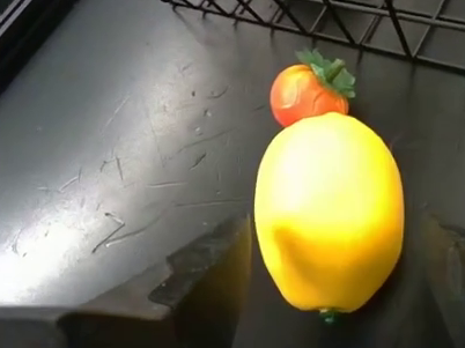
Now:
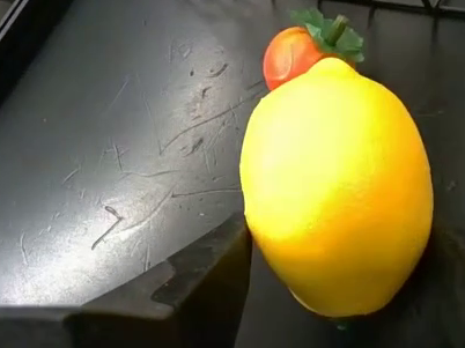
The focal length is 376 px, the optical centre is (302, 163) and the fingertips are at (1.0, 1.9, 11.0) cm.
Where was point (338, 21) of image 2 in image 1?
[336, 63]
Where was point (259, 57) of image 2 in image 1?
[266, 87]
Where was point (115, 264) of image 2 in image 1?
[117, 267]
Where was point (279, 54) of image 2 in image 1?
[286, 88]
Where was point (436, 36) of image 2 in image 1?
[413, 79]
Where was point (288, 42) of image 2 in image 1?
[295, 77]
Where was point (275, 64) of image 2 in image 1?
[282, 95]
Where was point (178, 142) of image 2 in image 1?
[181, 156]
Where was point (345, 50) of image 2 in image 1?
[340, 87]
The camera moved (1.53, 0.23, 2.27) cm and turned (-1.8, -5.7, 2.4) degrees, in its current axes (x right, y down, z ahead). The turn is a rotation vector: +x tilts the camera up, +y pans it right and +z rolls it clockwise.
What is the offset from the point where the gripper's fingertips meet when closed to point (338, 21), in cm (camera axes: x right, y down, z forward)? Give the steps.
Same point in image 1: (336, 63)
Lens distortion: small
Without the rotation = (336, 63) rotated by (1.8, 5.7, -2.4) degrees = (370, 47)
Parallax in x = 370 − 338 = 32 px
Pixels from centre = 370 − 302 = 68 px
Depth = (focal length × move right − pixels from centre × move ahead) ÷ parallax = (376 × 1.53 − 68 × 2.27) ÷ 32 = (575.28 − 154.36) ÷ 32 = 420.92 ÷ 32 = 13.2 cm
Right of the camera = (x − centre x) × depth ÷ focal length = (338 − 302) × 13.2 ÷ 376 = 1.3 cm
Down from the camera = (y − centre y) × depth ÷ focal length = (21 − 163) × 13.2 ÷ 376 = -5.0 cm
From the fingertips = (right, down, depth) − fingertips = (1.3, -5.0, 13.2) − (1.0, 1.9, 11.0) = (0.3, -6.9, 2.2) cm
Between the fingers? no
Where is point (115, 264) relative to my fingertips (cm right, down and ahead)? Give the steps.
Same point in image 1: (117, 267)
Lens distortion: small
Without the rotation = (117, 267) rotated by (1.8, 5.7, -2.4) degrees = (167, 257)
Parallax in x = 167 − 115 = 52 px
Pixels from centre = 167 − 302 = -135 px
Depth = (focal length × move right − pixels from centre × move ahead) ÷ parallax = (376 × 1.53 − (-135) × 2.27) ÷ 52 = (575.28 − (-306.45)) ÷ 52 = 881.73 ÷ 52 = 17.0 cm
Right of the camera = (x − centre x) × depth ÷ focal length = (115 − 302) × 17.0 ÷ 376 = -8.5 cm
Down from the camera = (y − centre y) × depth ÷ focal length = (264 − 163) × 17.0 ÷ 376 = 4.6 cm
From the fingertips = (right, down, depth) − fingertips = (-8.5, 4.6, 17.0) − (1.0, 1.9, 11.0) = (-9.5, 2.7, 6.0) cm
Between the fingers? no
